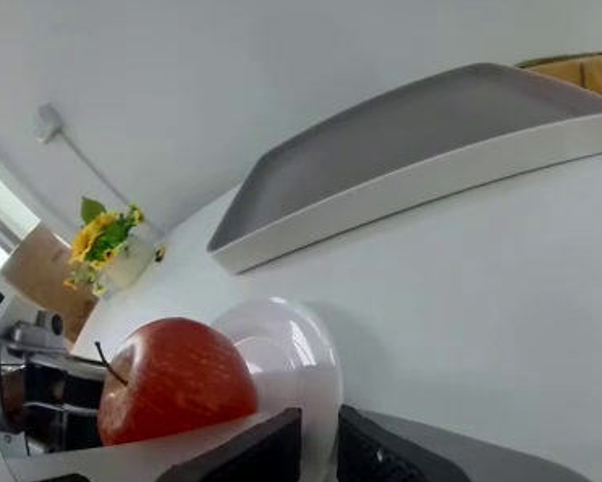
Input: depth from camera for the point at (432, 296)
[mm] Just the number.
Output: 119
Input: depth from camera for the point at (135, 393)
[mm] Just the number.
Output: 92
Input: depth from camera for the apple at (177, 380)
[mm] Just the number.
Output: 99
Input: depth from camera for the point at (180, 421)
[mm] Just the number.
Output: 91
Input: depth from camera for the point at (377, 238)
[mm] Just the number.
Output: 174
